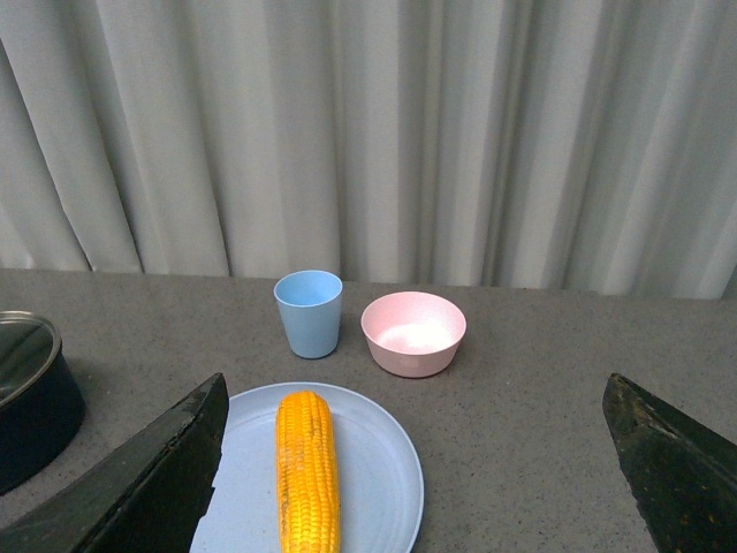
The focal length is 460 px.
Input: lateral delta fingertips to the corn at (305,438)
Output: 5.9 centimeters to the left
Input: The corn at (305,438): how far in front of the fingers, along the direction the hand points?
Output: About 17.9 centimeters
Input: whats the distance to the plate at (382,489) from the gripper fingers
Output: About 31.4 centimeters
